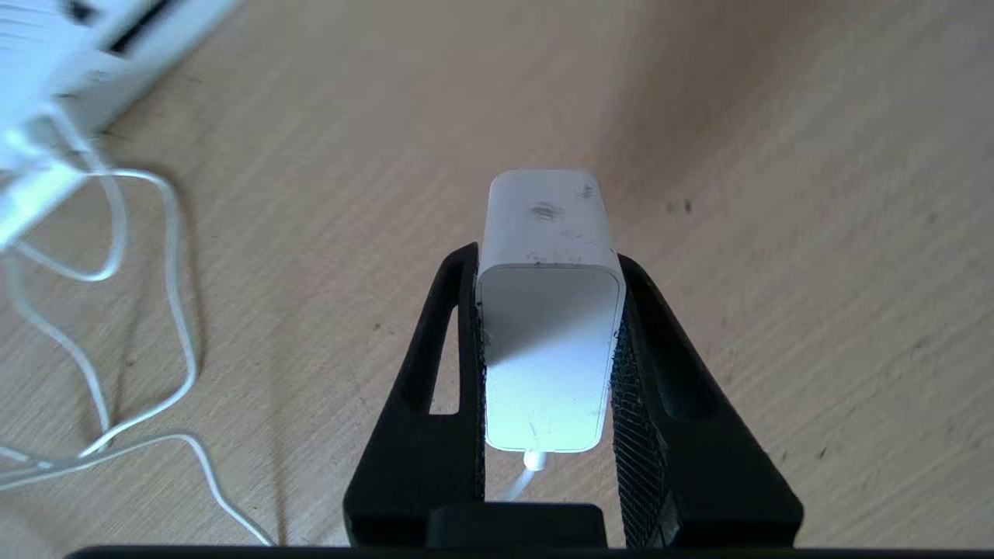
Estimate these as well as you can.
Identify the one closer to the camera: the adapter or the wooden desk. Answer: the adapter
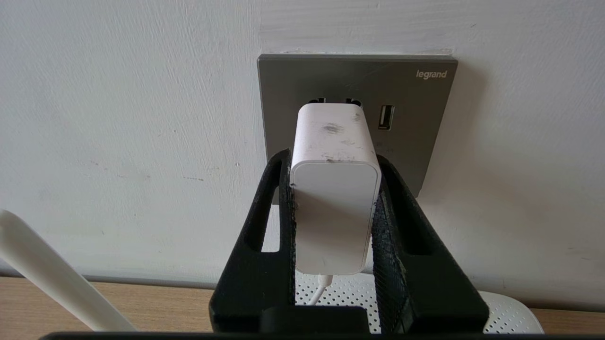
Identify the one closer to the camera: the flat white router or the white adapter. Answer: the white adapter
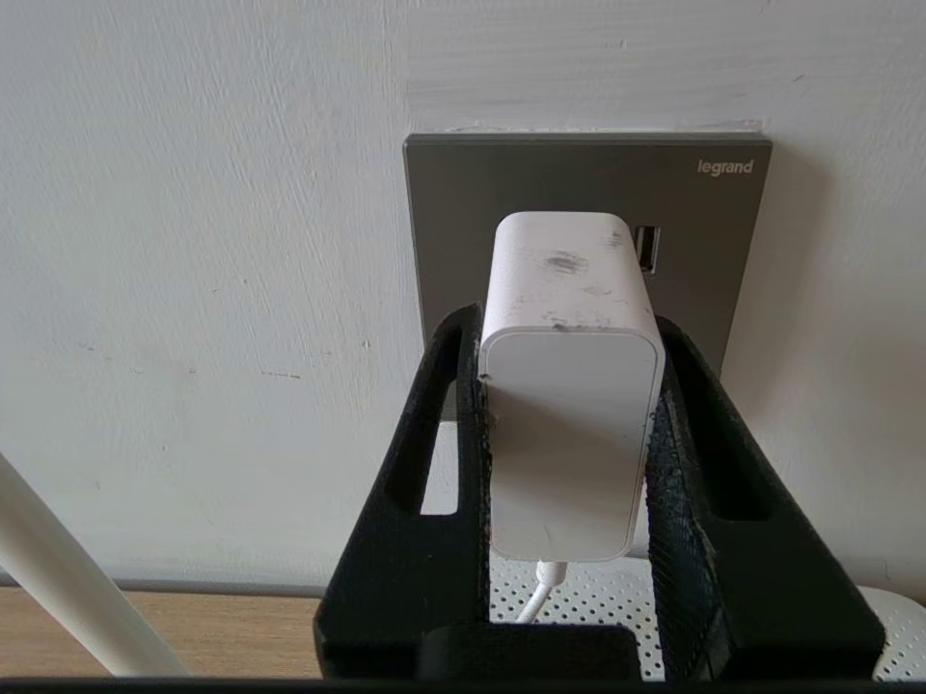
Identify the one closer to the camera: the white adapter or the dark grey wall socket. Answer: the white adapter
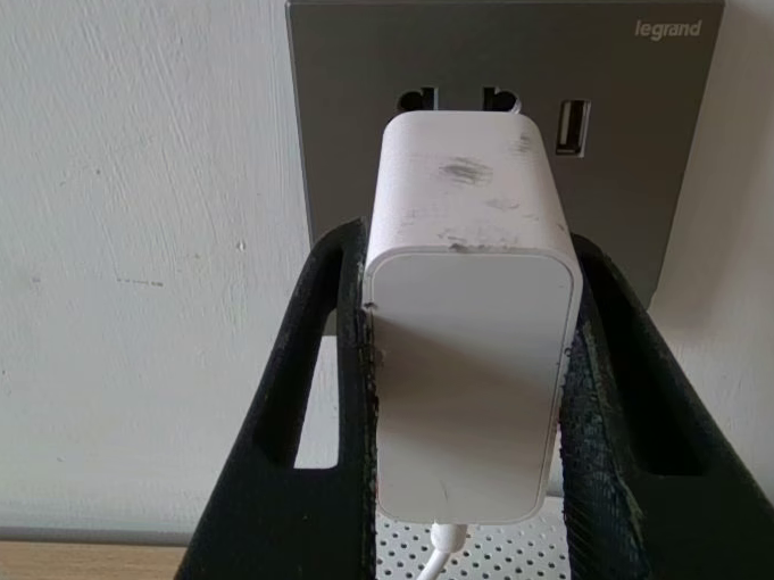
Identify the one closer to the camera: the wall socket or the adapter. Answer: the adapter
